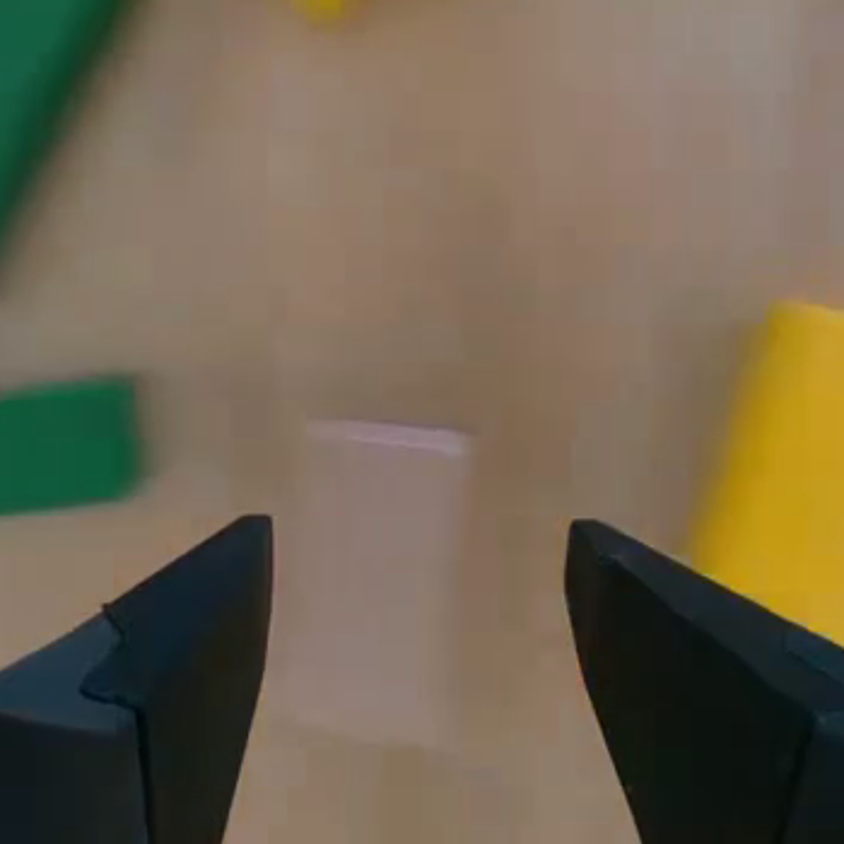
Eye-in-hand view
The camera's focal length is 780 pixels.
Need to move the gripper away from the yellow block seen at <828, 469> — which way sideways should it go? left
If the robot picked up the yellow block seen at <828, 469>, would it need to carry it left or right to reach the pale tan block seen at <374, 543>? left
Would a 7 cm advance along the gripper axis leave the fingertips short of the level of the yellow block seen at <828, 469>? nope
